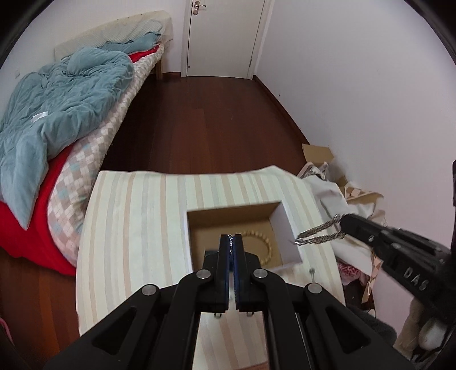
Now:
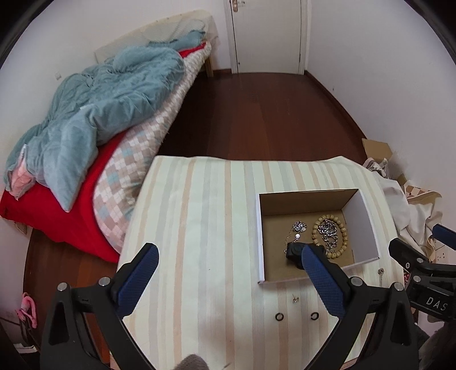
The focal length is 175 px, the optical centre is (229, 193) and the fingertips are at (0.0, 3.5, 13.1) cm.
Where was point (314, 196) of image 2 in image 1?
[239, 209]
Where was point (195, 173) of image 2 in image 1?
[135, 188]
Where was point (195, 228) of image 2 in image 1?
[136, 239]
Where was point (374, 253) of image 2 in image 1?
[297, 257]
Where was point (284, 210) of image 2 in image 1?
[213, 222]
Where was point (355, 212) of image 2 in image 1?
[279, 221]
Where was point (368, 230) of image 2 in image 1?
[291, 237]
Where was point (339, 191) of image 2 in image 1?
[262, 205]
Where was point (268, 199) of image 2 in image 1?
[196, 215]
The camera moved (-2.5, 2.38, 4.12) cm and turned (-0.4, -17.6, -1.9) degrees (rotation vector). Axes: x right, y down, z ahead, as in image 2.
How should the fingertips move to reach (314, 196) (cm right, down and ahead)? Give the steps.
Match in image 1: (239, 209)
Lens distortion: too large to triangulate
Depth ≈ 24.7 cm
Right of the camera ≈ 13.0 cm
Down from the camera ≈ 0.5 cm
From the fingertips = (right, down, depth) - fingertips = (13.0, 0.5, 24.7) - (0.0, 3.5, 13.1) = (13.0, -3.0, 11.6) cm
Between the fingers? no
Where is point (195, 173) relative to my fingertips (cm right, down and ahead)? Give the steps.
Match in image 1: (135, 188)
Lens distortion: significant, but it mostly cancels in the depth
Corrected for the turn = (135, 188) rotated by (0.4, 17.6, 1.9) degrees = (196, 185)
Shift in y = 185 - 173 = 12 px
Pixels from centre = 185 - 193 = -8 px
Depth = (focal length × move down - pixels from centre × move ahead) / shift = (175 × 2.38 - (-8) × 4.12) / 12 = (416.5 - (-32.96)) / 12 = 449.46 / 12 = 37.5 cm
Right of the camera = (x - centre x) × depth / focal length = (195 - 229) × 37.5 / 175 = -7.3 cm
Down from the camera = (y - centre y) × depth / focal length = (173 - 193) × 37.5 / 175 = -4.3 cm
From the fingertips = (right, down, depth) - fingertips = (-7.3, -4.3, 37.5) - (0.0, 3.5, 13.1) = (-7.3, -7.8, 24.4) cm
Between the fingers? no
